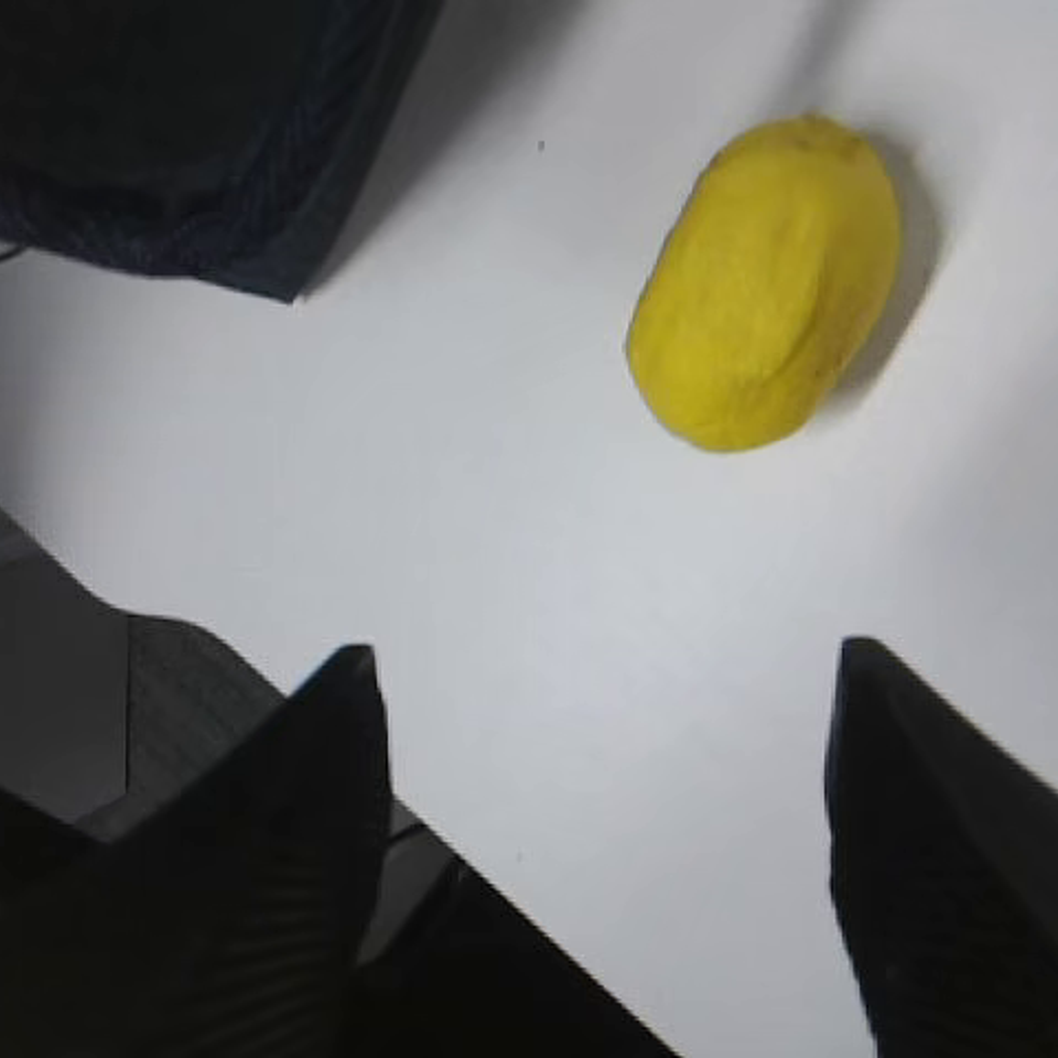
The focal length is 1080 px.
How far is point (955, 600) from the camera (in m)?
0.24
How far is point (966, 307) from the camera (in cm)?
22.4
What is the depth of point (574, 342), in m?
0.27
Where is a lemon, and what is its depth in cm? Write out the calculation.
Pixel: (765, 283)
Edge pixels: (687, 442), (853, 129)
Apparent size = sqrt((853 - 687)^2 + (442 - 129)^2) = 354 px
True size: about 6.8 cm
Depth = focal length * true size / apparent size = 1080 * 6.8 / 354 = 20.7 cm
